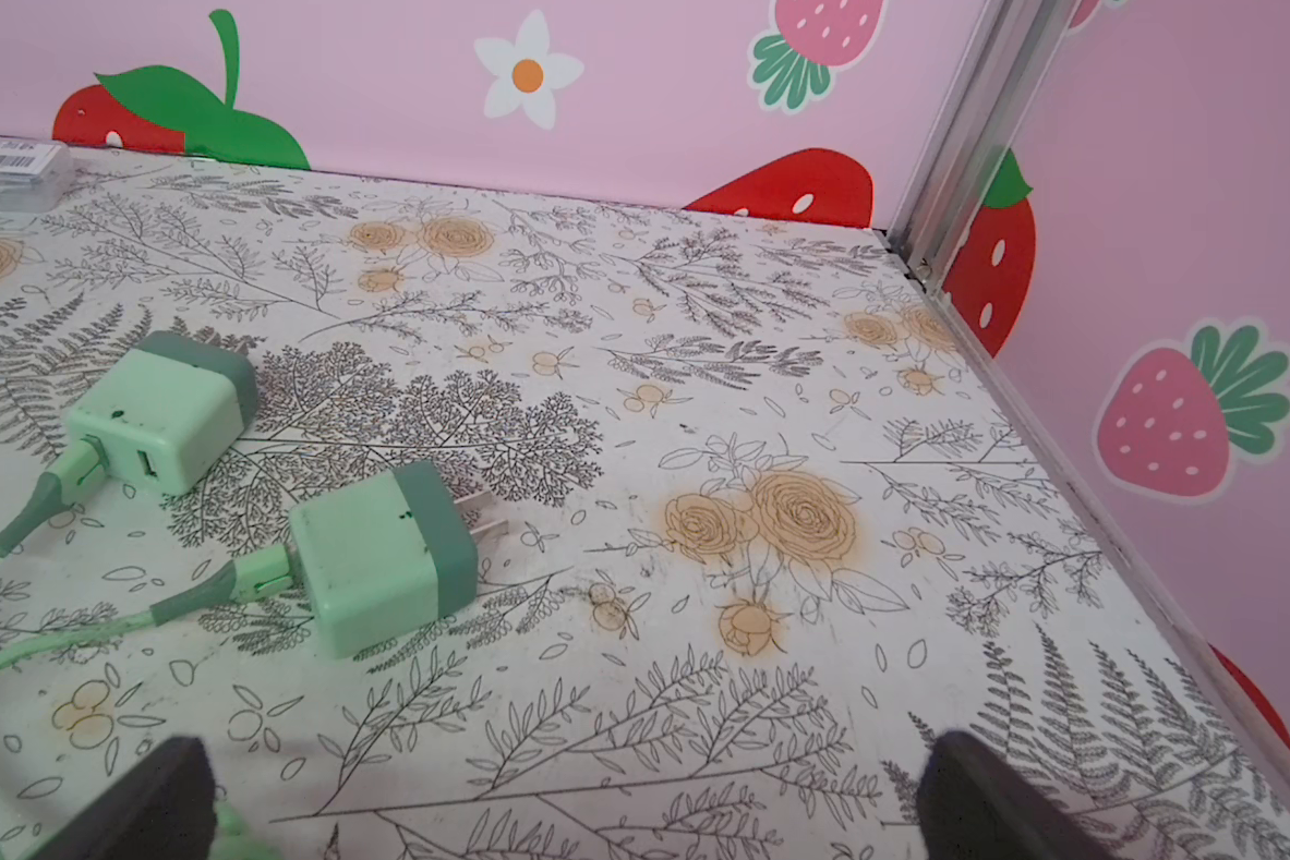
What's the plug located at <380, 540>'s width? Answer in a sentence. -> My estimate is 1.9 inches.
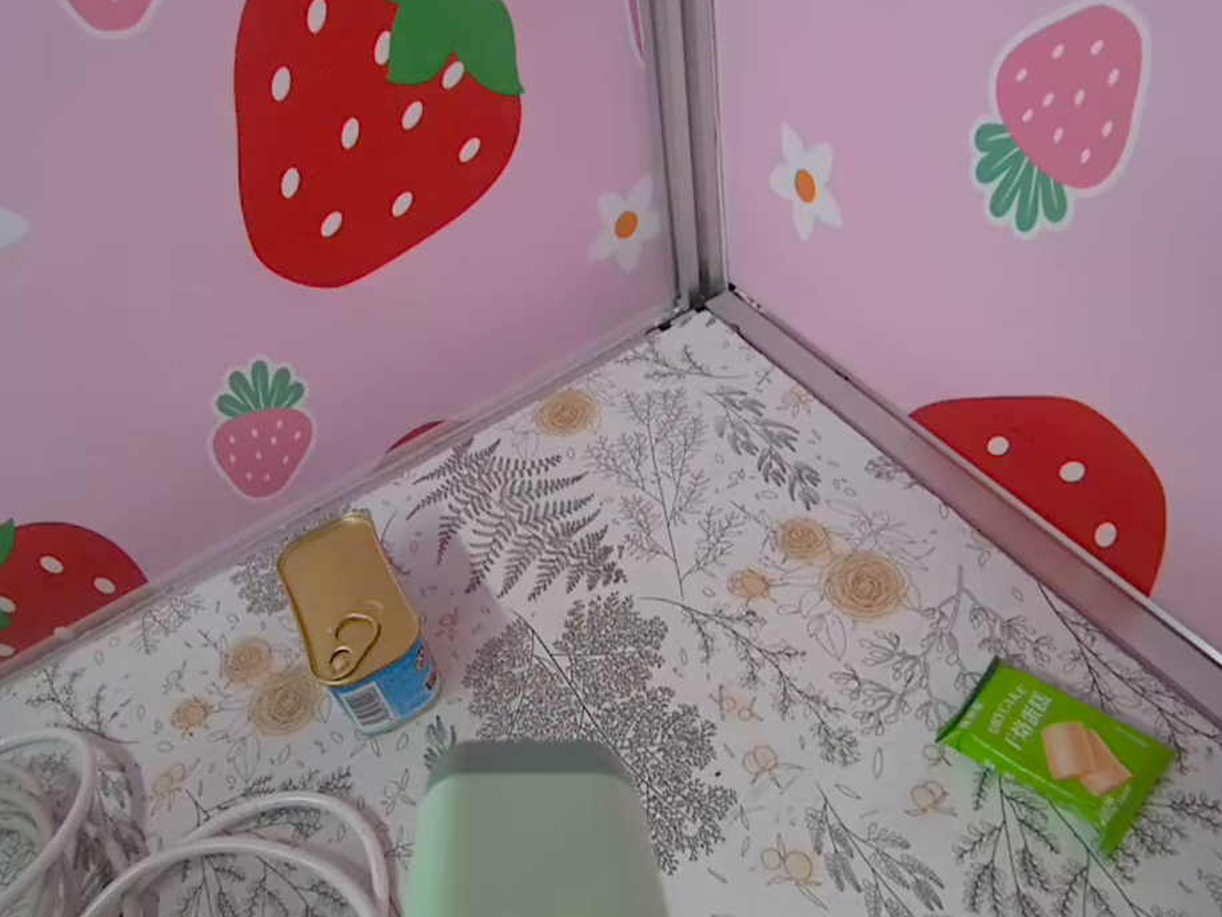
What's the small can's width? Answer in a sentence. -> My estimate is 2.1 inches.
